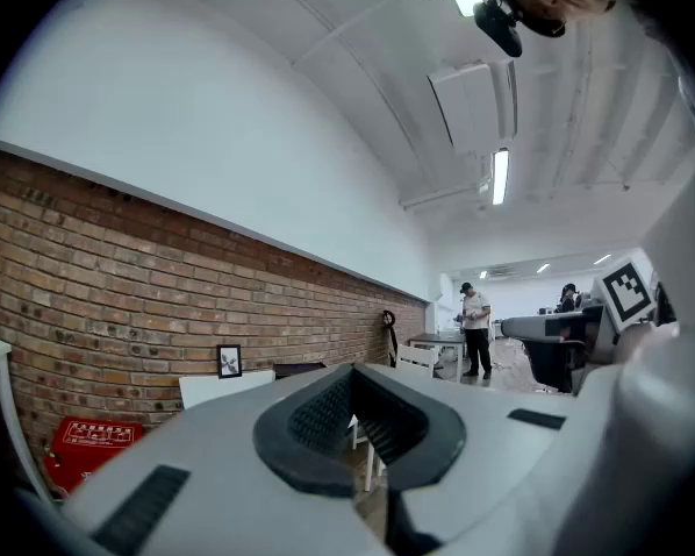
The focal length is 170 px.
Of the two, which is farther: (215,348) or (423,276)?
(423,276)

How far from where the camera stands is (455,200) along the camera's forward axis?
8.879 feet

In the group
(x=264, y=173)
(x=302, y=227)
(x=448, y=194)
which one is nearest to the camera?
(x=264, y=173)

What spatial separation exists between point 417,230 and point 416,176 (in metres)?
1.035

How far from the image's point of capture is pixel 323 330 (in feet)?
3.989

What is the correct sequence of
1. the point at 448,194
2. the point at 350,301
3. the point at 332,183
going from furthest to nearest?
the point at 448,194, the point at 350,301, the point at 332,183

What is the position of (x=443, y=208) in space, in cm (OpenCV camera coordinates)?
(184.9, -132.8, 299.2)

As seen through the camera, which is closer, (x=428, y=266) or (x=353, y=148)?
(x=353, y=148)

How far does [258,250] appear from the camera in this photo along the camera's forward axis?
89.6cm

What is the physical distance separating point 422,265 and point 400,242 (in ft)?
3.509

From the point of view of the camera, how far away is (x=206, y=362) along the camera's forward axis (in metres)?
0.617

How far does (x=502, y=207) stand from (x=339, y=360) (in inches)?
158.64

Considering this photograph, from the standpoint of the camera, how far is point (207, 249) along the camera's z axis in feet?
2.235

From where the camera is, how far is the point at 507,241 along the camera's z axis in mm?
2682

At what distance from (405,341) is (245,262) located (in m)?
2.311

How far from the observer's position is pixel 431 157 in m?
1.994

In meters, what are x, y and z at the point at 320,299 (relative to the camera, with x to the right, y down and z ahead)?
(-0.193, 0.153, 1.228)

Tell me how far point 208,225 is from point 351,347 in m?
1.324

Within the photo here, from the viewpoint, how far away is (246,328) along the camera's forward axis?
0.798m

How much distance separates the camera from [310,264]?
1191 mm

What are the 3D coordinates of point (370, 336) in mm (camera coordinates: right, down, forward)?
(223, 581, 1677)

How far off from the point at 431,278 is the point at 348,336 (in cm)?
272.9
